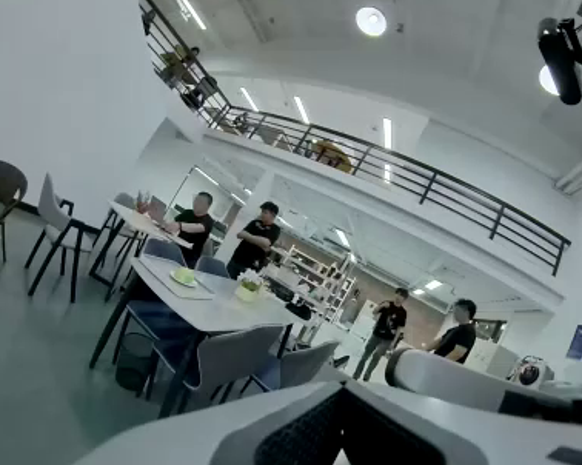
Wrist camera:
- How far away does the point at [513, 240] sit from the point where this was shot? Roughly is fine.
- approx. 9 feet
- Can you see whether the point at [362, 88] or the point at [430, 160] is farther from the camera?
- the point at [362, 88]
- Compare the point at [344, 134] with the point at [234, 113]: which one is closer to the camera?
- the point at [344, 134]
